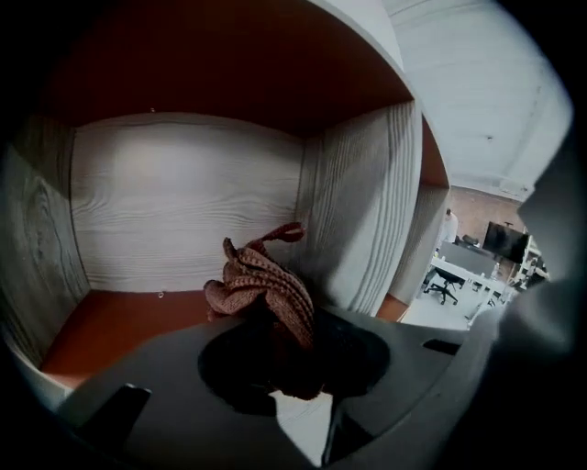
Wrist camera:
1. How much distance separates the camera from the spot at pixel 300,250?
6.9 in
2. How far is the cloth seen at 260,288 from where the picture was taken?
3.1 in
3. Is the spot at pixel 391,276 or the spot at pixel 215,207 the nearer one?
The spot at pixel 391,276
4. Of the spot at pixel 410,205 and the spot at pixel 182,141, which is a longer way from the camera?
The spot at pixel 182,141
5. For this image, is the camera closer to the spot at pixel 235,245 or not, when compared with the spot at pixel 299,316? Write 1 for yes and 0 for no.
0
